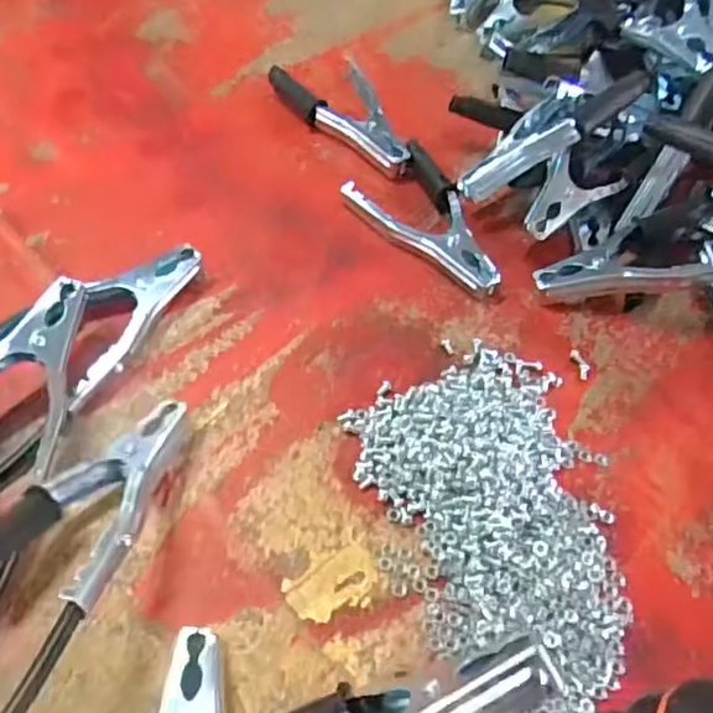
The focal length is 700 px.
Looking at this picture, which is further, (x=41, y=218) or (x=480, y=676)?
(x=41, y=218)

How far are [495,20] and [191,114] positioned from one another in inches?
12.20

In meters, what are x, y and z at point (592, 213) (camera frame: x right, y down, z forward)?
(0.183, -0.111, 0.544)

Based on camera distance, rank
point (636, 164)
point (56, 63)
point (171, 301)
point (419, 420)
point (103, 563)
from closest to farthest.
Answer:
point (103, 563)
point (419, 420)
point (171, 301)
point (636, 164)
point (56, 63)

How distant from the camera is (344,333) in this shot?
48.3cm

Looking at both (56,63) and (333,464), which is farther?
(56,63)

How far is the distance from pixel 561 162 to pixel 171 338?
30.9cm

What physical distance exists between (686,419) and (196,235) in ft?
1.206

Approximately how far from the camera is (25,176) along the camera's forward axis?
537 millimetres

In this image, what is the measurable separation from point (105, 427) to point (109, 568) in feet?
0.378

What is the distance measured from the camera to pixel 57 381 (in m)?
0.407

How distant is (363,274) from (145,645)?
0.282m

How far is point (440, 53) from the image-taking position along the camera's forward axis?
0.676 metres

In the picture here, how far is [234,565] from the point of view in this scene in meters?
0.393

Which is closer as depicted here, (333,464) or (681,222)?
(333,464)

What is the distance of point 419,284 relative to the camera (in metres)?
0.513

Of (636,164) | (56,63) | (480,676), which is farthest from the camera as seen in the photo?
(56,63)

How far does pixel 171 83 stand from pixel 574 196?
0.356 meters

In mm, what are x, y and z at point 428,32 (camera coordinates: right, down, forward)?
(71, -320, 691)

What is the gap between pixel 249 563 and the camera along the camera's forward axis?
39.4 cm

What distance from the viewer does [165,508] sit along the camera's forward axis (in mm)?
406

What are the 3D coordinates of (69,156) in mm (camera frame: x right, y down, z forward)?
(-226, -157, 551)

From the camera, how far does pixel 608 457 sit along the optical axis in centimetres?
44.6
